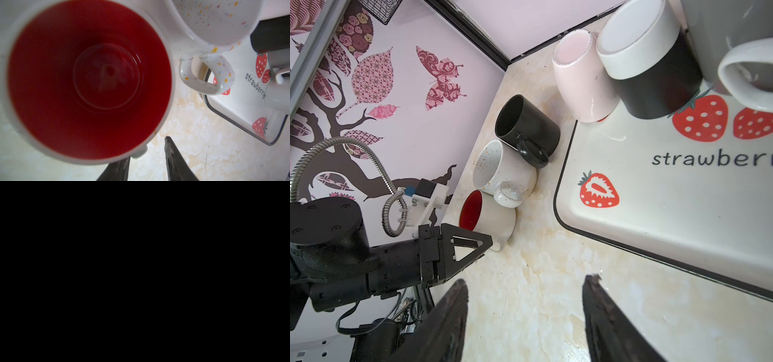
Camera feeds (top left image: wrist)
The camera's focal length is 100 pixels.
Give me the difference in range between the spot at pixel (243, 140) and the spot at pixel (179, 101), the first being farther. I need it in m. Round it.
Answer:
0.09 m
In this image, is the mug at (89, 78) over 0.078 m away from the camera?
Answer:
yes
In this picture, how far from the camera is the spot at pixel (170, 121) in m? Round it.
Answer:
0.17 m
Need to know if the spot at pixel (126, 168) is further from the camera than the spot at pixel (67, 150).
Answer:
yes
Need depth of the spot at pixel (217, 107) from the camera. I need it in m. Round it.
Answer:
0.20 m
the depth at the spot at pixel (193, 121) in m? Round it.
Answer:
0.19 m
